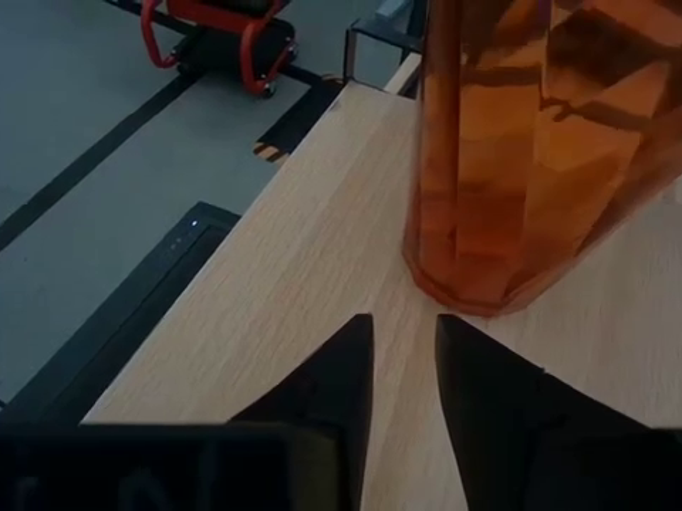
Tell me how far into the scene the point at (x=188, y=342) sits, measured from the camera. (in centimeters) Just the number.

16.2

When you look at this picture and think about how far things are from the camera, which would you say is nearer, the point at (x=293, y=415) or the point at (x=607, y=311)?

point at (x=293, y=415)

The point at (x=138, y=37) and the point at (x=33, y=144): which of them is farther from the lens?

point at (x=138, y=37)

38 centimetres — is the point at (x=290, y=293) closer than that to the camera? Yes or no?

Yes.

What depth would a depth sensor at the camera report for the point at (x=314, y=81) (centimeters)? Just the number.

178.4

